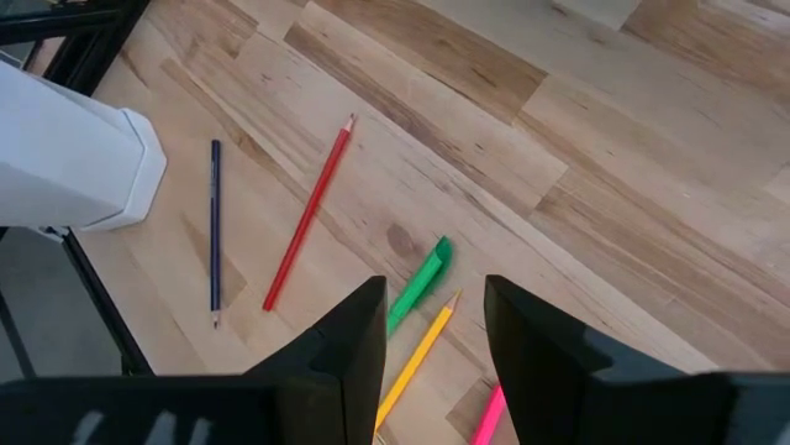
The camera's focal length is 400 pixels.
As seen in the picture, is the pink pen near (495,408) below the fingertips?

yes

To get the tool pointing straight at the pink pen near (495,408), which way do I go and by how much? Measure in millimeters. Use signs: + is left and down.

[-46, +136]

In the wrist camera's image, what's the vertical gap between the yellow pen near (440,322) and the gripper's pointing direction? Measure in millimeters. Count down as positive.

+99

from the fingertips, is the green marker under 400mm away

yes

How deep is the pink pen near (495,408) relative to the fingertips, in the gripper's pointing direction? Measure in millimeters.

94

